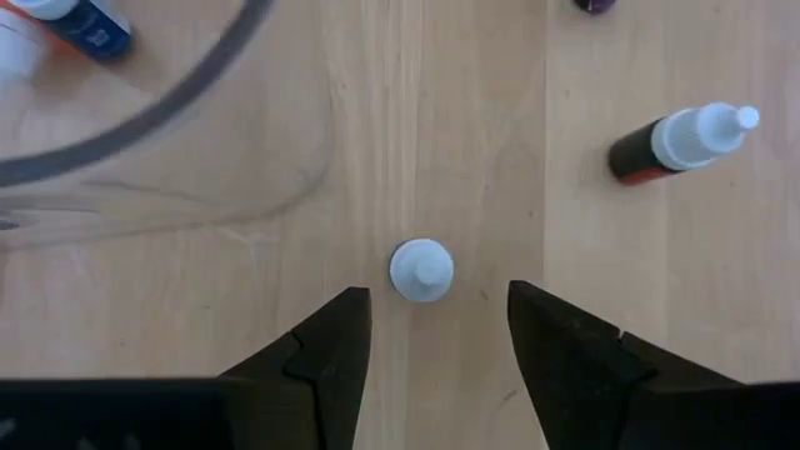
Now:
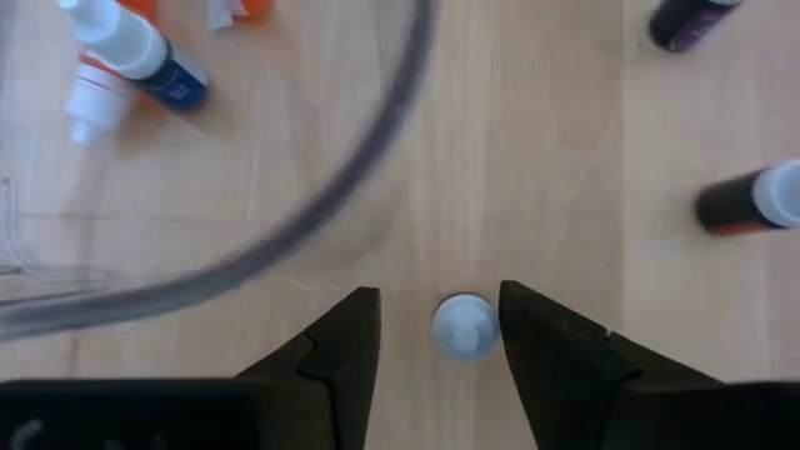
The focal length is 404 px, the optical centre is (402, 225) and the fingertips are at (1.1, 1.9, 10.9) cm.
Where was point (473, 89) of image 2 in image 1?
[406, 40]
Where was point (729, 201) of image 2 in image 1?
[634, 150]
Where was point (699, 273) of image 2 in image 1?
[610, 219]
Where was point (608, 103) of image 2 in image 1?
[532, 58]
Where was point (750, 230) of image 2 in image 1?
[652, 176]
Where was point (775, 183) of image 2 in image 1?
[668, 131]
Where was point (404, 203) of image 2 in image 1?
[339, 155]
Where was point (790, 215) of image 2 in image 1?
[681, 160]
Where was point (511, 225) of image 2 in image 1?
[443, 177]
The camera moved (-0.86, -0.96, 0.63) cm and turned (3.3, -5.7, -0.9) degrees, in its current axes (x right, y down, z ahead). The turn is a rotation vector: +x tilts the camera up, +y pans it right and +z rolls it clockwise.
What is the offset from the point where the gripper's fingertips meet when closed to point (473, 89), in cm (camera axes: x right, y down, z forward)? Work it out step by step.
In image 1: (406, 40)
Lens distortion: small
Corrected for the turn = (406, 40) rotated by (-3.3, 5.7, 0.9) degrees = (448, 67)
Shift in x = 448 - 473 = -25 px
Pixels from centre = 448 - 402 = 46 px
Depth = (focal length * move right - pixels from centre * move ahead) / shift = (404 * (-0.86) - 46 * 0.63) / (-25) = (-347.44 - 28.98) / (-25) = -376.42 / (-25) = 15.1 cm
Right of the camera = (x - centre x) * depth / focal length = (473 - 402) * 15.1 / 404 = 2.7 cm
Down from the camera = (y - centre y) * depth / focal length = (89 - 225) * 15.1 / 404 = -5.1 cm
Offset = (right, down, depth) - fingertips = (2.7, -5.1, 15.1) - (1.1, 1.9, 10.9) = (1.6, -7.0, 4.2) cm
Between the fingers? no
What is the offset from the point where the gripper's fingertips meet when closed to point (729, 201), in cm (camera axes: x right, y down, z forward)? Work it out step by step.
In image 1: (634, 150)
Lens distortion: small
Corrected for the turn = (634, 150) rotated by (-3.3, 5.7, 0.9) degrees = (689, 174)
Shift in x = 689 - 729 = -40 px
Pixels from centre = 689 - 402 = 287 px
Depth = (focal length * move right - pixels from centre * move ahead) / shift = (404 * (-0.86) - 287 * 0.63) / (-40) = (-347.44 - 180.81) / (-40) = -528.25 / (-40) = 13.2 cm
Right of the camera ~ 10.9 cm
Down from the camera ~ -0.8 cm
Offset = (right, down, depth) - fingertips = (10.9, -0.8, 13.2) - (1.1, 1.9, 10.9) = (9.8, -2.7, 2.3) cm
Between the fingers? no
